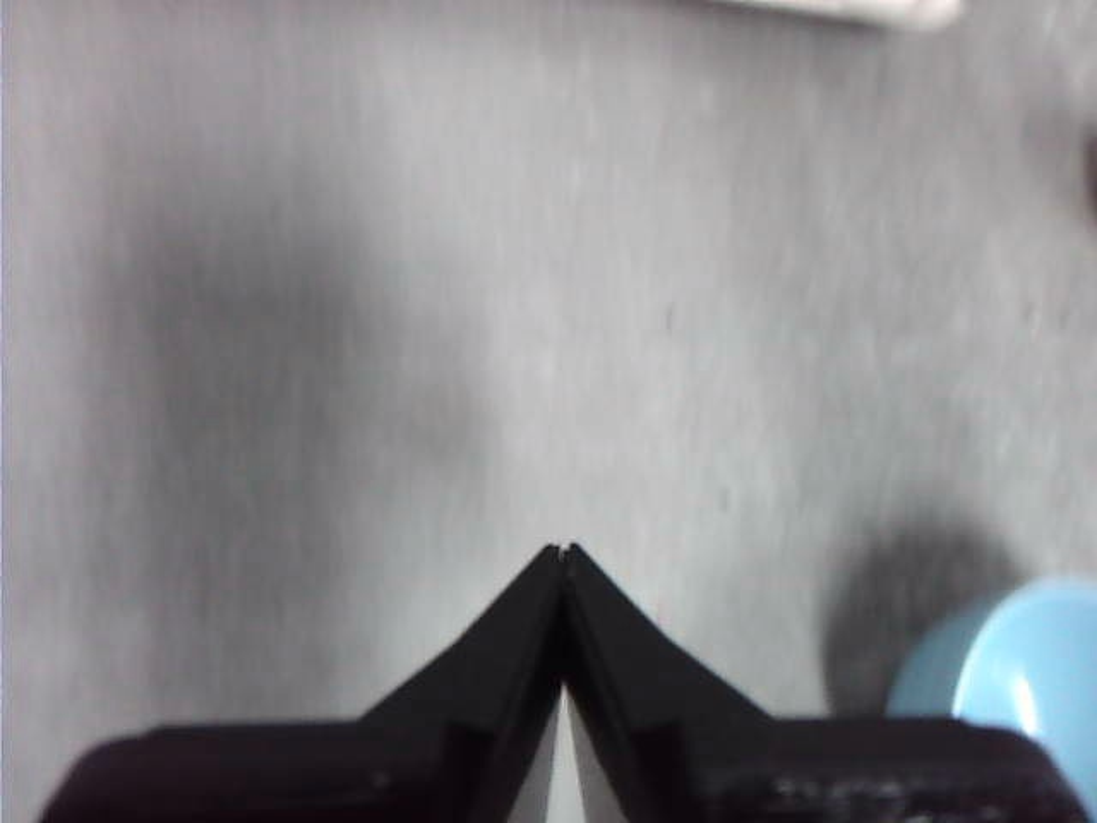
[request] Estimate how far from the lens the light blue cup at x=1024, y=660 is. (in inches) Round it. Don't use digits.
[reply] Twelve inches
